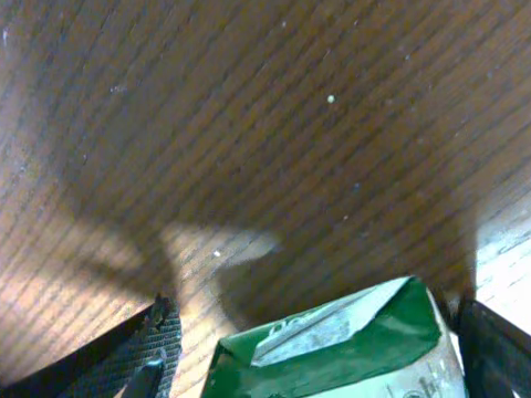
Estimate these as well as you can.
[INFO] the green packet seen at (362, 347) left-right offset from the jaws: right: 10 mm
